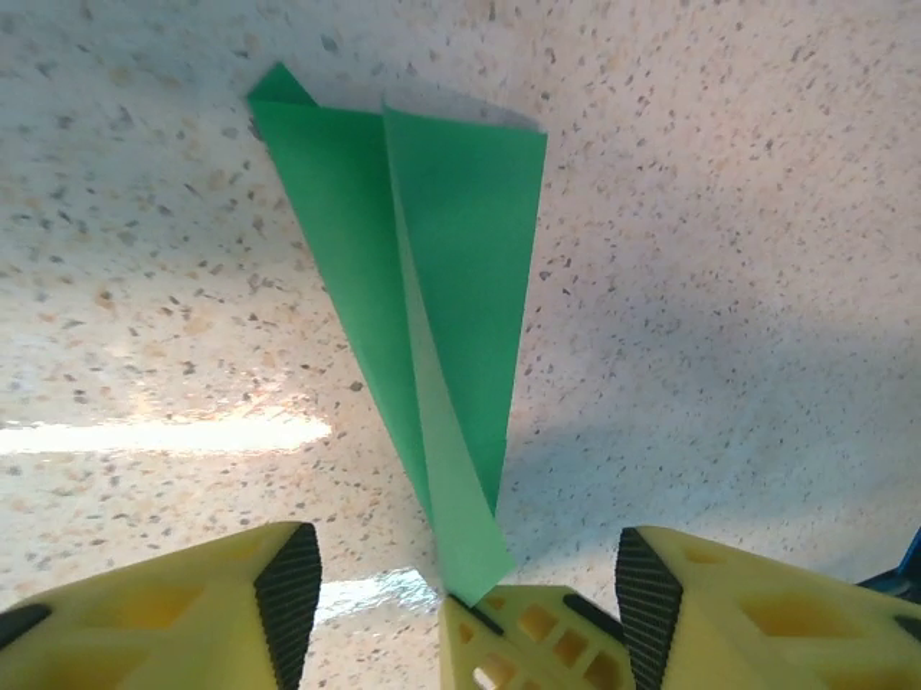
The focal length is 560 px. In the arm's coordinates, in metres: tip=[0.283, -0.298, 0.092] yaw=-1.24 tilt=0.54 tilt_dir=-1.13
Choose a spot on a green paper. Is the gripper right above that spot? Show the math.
Green paper: pixel (413, 207)
Spot straight below the gripper: (320, 363)
Error right in the image ~ 0.030 m
Error up in the image ~ 0.041 m
Image right, in the arm's axes = (cos(yaw), sin(yaw)) = (cos(-1.24), sin(-1.24)) = (0.325, -0.946)
Image up, in the arm's axes = (-sin(yaw), cos(yaw)) = (0.946, 0.325)
Move = error right * image right + error up * image up = 0.030 * (0.325, -0.946) + 0.041 * (0.946, 0.325) = (0.049, -0.015) m
New position = tip + move = (0.283, -0.298) + (0.049, -0.015) = (0.332, -0.313) m
Length of the move = sqrt(0.049**2 + (-0.015)**2) = 0.051 m
Lined up (within 0.02 m)? 0.051 >= 0.02, so no
